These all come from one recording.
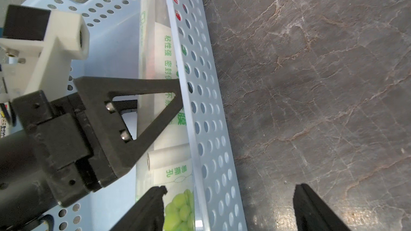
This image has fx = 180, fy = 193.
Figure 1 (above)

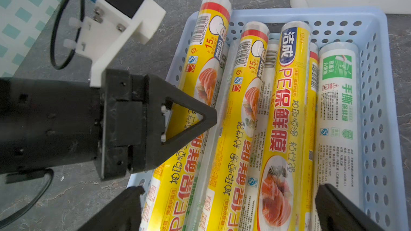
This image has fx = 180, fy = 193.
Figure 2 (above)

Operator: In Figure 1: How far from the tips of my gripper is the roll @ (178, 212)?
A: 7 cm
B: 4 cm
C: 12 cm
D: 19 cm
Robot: A
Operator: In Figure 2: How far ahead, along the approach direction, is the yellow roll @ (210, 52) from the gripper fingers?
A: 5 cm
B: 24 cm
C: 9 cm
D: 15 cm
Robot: D
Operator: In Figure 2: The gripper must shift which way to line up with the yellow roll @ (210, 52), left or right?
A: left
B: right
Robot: A
